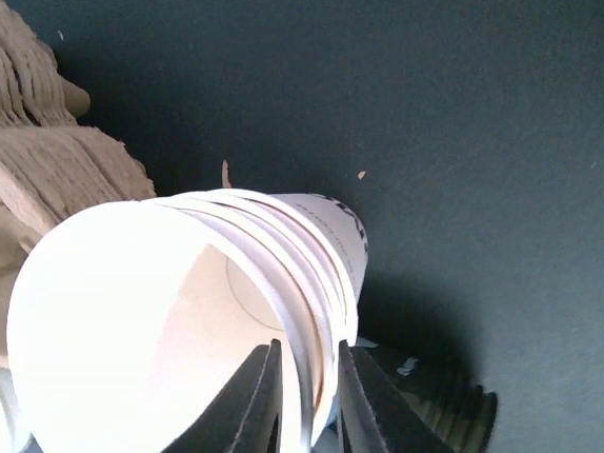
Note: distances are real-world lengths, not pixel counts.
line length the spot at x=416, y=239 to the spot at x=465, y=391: 3 inches
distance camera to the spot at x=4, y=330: 9 inches
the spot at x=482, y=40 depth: 8 inches
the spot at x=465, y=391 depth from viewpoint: 8 inches
